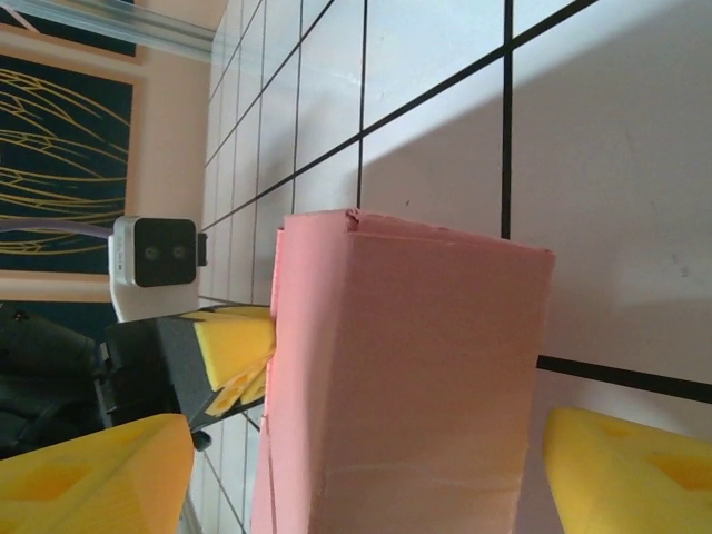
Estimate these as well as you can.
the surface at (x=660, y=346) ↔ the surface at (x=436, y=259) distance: 5.8 centimetres
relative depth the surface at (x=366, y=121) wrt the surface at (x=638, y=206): 12.2 centimetres
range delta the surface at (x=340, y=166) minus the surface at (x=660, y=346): 15.3 centimetres
